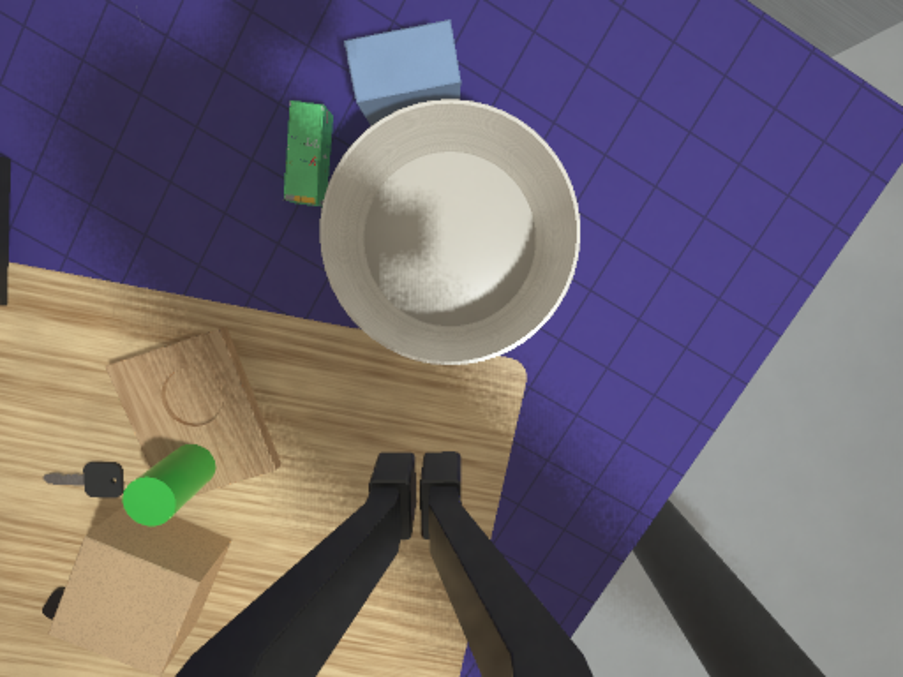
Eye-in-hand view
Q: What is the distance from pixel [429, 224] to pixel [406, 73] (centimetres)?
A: 9.0 centimeters.
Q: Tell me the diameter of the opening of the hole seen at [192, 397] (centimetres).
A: 3.8 centimeters.
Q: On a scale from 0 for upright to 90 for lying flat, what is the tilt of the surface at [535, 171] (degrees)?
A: 4 degrees.
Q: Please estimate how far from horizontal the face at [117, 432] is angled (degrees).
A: 0 degrees.
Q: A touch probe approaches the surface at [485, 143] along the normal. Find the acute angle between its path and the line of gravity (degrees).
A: 85 degrees.
